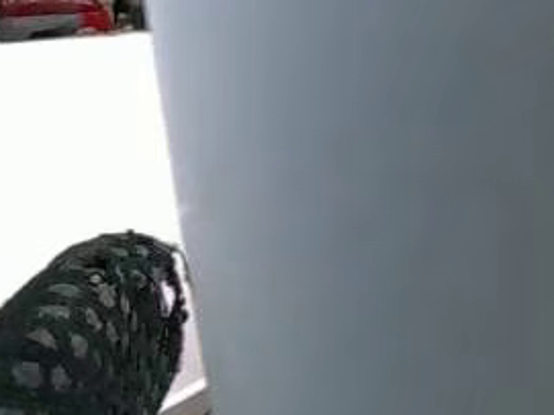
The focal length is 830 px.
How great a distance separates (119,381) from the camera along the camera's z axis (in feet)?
0.259

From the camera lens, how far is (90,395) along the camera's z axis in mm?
73

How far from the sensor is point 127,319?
8.3 cm

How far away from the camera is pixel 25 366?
6.9cm

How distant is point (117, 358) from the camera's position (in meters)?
0.079

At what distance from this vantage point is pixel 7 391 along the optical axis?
67mm

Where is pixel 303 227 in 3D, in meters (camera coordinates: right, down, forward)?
(0.002, 0.001, 0.055)

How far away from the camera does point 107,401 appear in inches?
2.99

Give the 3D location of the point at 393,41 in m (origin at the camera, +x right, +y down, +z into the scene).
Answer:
(0.007, -0.010, 0.049)

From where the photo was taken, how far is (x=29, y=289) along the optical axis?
0.081m

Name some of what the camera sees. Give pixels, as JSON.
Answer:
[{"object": "table leg", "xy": [530, 248]}]

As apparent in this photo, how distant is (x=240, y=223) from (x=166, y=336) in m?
0.037
